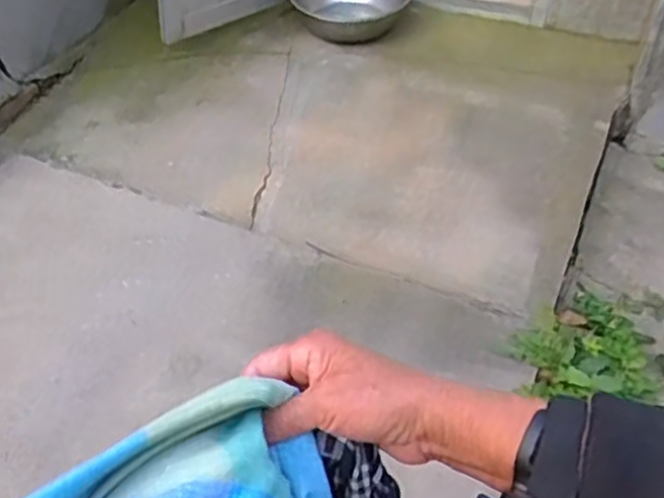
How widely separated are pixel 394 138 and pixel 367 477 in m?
1.469

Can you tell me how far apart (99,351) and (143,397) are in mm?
126

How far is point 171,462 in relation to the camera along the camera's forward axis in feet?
1.128

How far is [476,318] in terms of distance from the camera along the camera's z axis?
4.753 ft

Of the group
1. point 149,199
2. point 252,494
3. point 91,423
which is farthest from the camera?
point 149,199

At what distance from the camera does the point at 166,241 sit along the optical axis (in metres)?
1.514

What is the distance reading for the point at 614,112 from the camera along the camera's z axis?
1.887 meters

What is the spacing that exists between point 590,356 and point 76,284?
99.0 cm

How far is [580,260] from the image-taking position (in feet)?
5.308

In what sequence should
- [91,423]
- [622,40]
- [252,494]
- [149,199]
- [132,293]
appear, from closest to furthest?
[252,494] → [91,423] → [132,293] → [149,199] → [622,40]

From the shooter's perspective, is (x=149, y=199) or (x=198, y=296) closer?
(x=198, y=296)

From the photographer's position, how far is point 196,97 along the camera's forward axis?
177.3 centimetres

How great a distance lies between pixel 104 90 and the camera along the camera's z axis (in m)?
1.784

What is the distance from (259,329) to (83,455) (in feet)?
1.289

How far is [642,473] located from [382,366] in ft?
0.422

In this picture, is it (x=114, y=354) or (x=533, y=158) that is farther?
(x=533, y=158)

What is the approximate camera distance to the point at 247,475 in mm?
346

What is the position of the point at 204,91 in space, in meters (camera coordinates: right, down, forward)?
(-0.313, -0.385, 1.779)

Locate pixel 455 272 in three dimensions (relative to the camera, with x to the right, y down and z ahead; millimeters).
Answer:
(244, 46, 1512)

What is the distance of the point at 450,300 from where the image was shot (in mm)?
1476

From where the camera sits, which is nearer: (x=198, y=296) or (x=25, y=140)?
(x=198, y=296)

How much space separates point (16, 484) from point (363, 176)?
926mm

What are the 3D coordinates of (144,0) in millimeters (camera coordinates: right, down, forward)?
(-492, -650, 1888)
